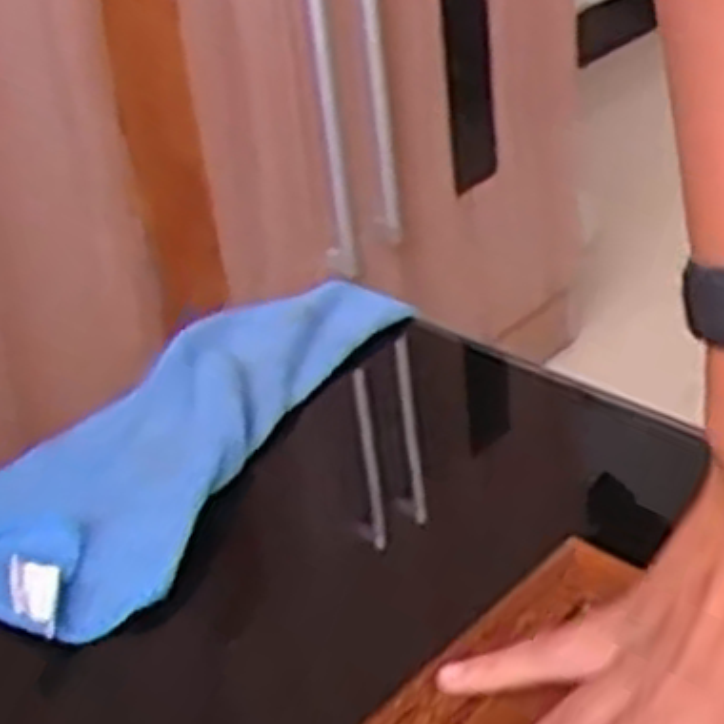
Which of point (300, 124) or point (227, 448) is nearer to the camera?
point (227, 448)

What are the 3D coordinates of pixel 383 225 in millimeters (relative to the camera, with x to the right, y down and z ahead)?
(21, -134, 1247)

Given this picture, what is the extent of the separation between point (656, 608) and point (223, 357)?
0.972 ft

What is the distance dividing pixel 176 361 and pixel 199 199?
521mm

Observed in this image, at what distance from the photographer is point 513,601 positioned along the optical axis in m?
0.48

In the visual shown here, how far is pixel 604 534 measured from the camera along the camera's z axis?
6.604ft

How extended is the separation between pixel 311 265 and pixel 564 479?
26.22 inches

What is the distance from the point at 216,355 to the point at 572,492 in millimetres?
1216

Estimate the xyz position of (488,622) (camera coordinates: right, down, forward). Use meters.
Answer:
(0.046, 0.093, 0.471)

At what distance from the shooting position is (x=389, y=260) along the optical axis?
4.172 feet

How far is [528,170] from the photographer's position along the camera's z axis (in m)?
1.45

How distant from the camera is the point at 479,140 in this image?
137.1cm

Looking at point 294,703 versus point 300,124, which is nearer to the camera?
point 300,124

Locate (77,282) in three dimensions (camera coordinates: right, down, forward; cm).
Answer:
(-23.7, -6.7, 108.0)

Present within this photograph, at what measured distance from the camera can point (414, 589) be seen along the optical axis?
1.50 metres

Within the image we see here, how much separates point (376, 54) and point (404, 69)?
2.22 inches

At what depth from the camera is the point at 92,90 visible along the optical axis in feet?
3.37

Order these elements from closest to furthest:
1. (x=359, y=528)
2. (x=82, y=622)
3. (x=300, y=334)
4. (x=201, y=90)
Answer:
(x=82, y=622), (x=300, y=334), (x=201, y=90), (x=359, y=528)

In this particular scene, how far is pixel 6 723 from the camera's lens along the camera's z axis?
1145 mm

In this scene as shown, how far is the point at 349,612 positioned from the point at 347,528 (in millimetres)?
99

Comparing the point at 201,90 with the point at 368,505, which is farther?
the point at 368,505

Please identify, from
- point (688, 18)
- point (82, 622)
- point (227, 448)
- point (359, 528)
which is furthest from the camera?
point (359, 528)

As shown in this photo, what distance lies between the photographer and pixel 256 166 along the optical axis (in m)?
1.16
